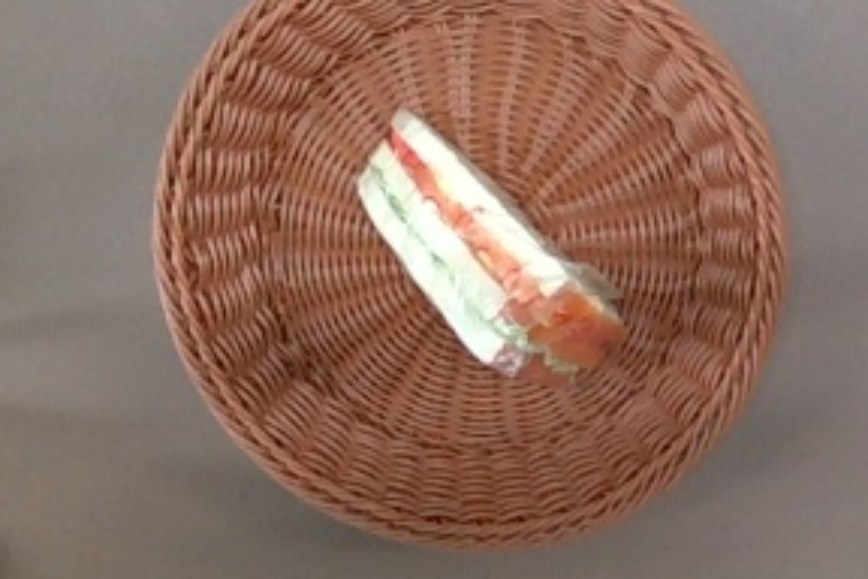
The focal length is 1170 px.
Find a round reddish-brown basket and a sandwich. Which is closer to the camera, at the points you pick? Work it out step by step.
Round reddish-brown basket: pixel (290, 348), depth ≈ 59.5 cm
Sandwich: pixel (483, 245), depth ≈ 49.4 cm
Depths: 49.4 < 59.5
Closer: sandwich
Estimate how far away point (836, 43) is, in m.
0.569
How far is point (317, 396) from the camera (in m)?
0.597
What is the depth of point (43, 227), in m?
0.591
